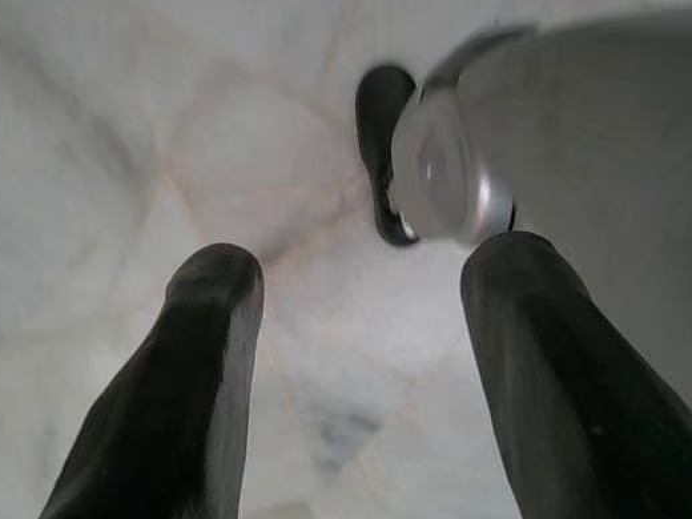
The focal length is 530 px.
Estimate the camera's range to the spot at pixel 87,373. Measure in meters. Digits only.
0.647
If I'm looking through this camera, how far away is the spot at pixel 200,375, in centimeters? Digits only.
6.4
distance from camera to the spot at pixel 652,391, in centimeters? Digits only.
6.5
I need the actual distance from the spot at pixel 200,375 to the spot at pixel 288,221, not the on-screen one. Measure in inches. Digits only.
21.1
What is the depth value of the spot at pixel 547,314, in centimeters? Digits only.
7.5
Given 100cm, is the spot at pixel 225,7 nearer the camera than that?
Yes.
